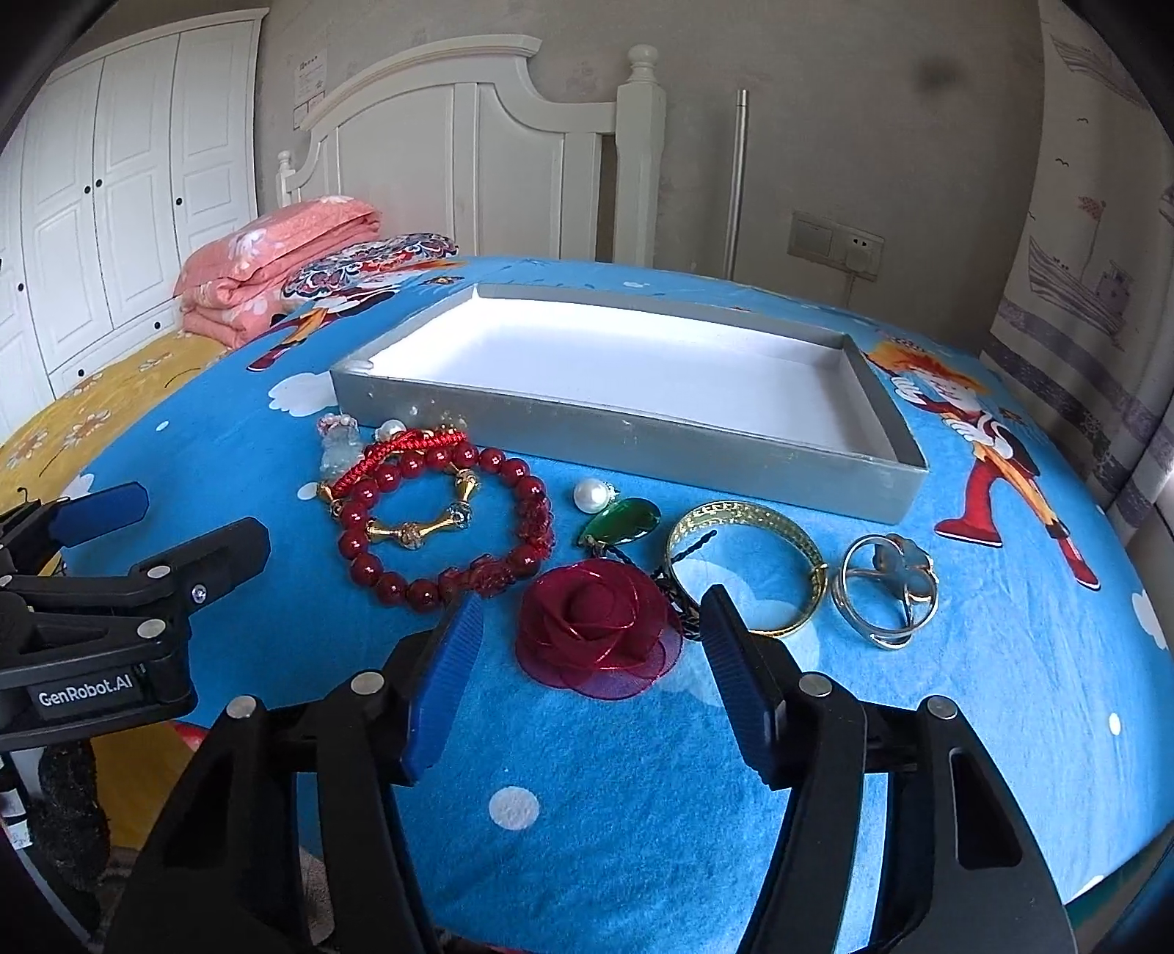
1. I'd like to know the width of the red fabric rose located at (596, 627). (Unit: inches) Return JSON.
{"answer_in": 1.9}
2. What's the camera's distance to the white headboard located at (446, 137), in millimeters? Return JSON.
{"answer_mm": 841}
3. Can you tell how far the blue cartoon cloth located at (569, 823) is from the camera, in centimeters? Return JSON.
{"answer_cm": 9.1}
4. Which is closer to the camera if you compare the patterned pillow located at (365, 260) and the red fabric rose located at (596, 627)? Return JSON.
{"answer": "red fabric rose"}
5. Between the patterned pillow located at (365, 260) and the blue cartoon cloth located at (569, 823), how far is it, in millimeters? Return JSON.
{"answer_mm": 880}
